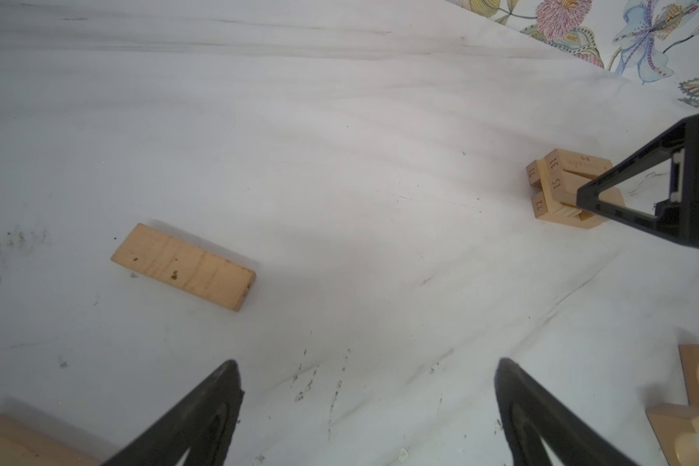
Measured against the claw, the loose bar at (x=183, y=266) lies left.
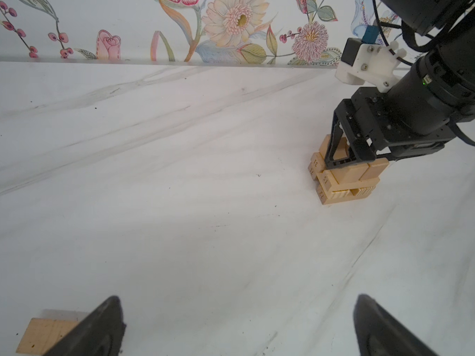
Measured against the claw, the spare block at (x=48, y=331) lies left.
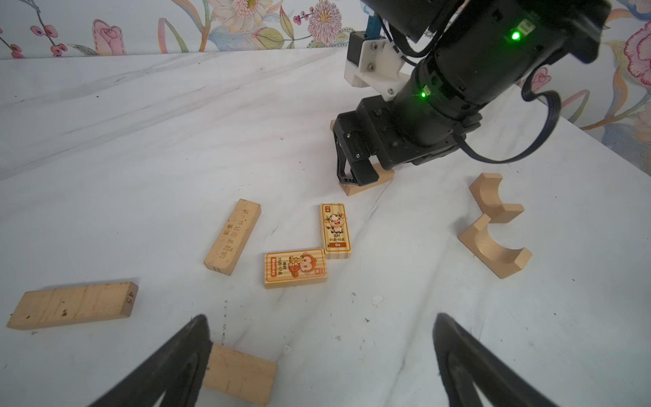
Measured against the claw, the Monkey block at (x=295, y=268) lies left.
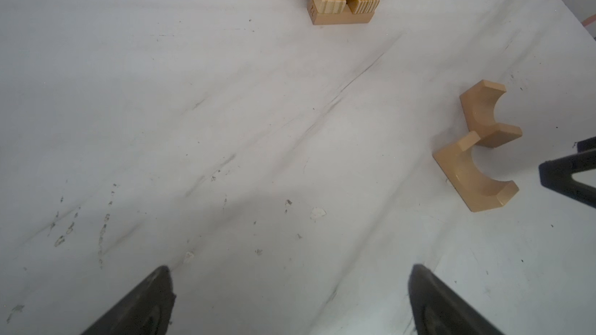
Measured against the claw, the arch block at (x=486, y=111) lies right.
